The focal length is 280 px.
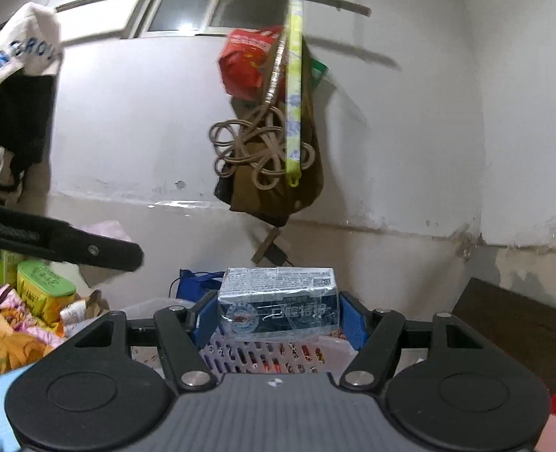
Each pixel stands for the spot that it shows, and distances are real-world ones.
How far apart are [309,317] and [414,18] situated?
1.41m

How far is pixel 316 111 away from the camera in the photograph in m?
0.91

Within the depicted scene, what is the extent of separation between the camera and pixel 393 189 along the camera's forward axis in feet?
3.07

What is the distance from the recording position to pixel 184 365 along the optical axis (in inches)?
2.39

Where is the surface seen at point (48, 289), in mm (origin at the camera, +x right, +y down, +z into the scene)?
(-844, 230, 747)

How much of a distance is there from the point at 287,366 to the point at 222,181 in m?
0.52

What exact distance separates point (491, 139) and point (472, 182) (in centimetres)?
22.5

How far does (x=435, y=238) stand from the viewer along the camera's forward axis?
94.7 centimetres

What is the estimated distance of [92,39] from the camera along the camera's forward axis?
829 mm

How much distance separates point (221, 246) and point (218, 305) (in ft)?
2.64

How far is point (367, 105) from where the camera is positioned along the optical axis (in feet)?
3.01

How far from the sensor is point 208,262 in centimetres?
90.9

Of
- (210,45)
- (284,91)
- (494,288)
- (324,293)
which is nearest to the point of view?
(324,293)

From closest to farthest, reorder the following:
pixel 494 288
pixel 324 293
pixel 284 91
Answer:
pixel 324 293 < pixel 284 91 < pixel 494 288

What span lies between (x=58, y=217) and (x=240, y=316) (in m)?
1.14

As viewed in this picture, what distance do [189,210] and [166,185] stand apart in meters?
0.12

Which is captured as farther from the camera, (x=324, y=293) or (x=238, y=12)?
(x=238, y=12)

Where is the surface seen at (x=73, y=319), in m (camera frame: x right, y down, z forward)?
(-0.757, 0.344, 0.784)

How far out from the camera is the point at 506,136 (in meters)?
0.80

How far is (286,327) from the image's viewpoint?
12.3 cm

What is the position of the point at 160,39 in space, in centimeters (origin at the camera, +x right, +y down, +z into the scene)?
(-47.4, -75.1, 86.5)

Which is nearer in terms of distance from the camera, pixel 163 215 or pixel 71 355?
pixel 71 355
